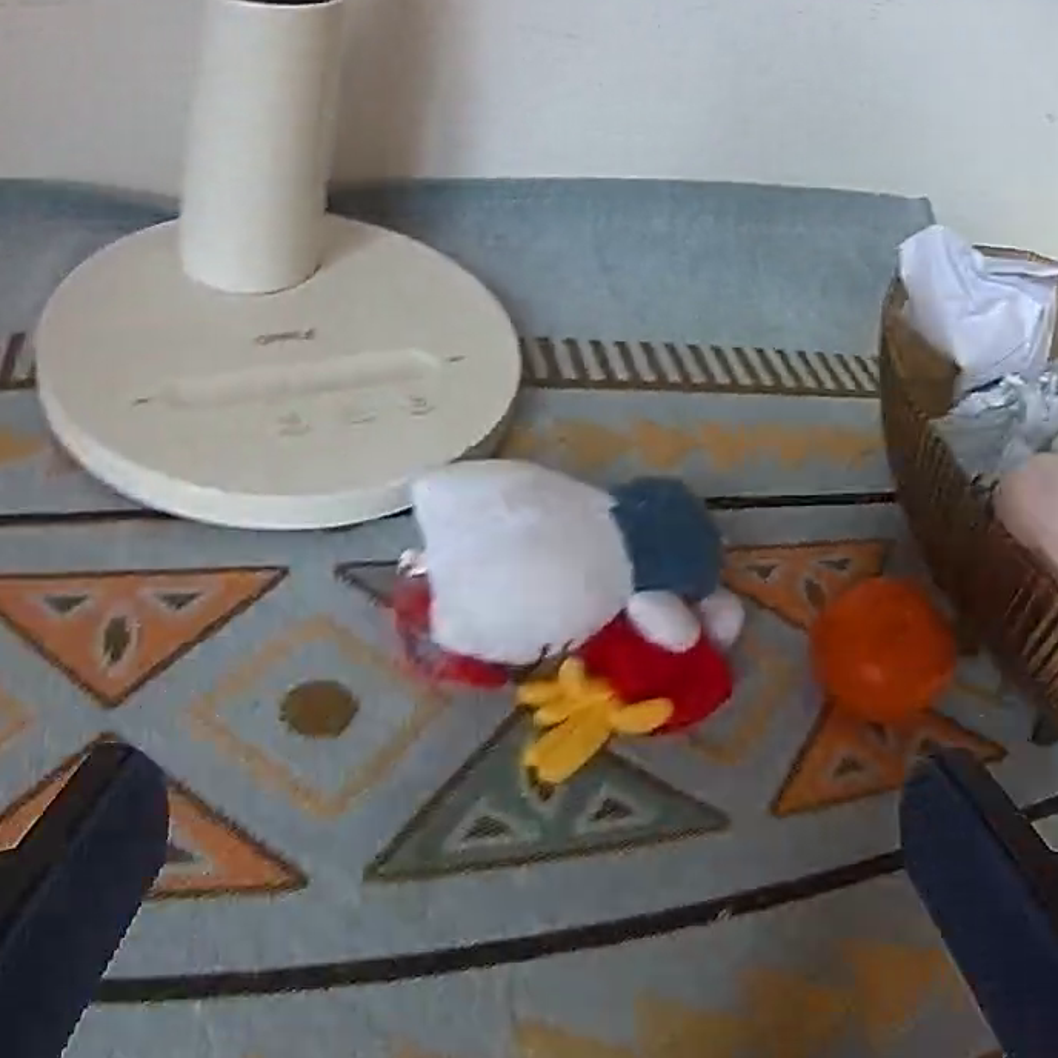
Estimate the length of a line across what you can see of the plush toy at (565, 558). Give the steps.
Actual size ≈ 8.4 cm
Opposite edges: (401, 587), (716, 533)
Size in pixels = √((716 − 401)² + (587 − 533)²) = 320 px
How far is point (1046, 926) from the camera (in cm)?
7.2
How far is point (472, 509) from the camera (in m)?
0.231
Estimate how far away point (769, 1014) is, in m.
0.180
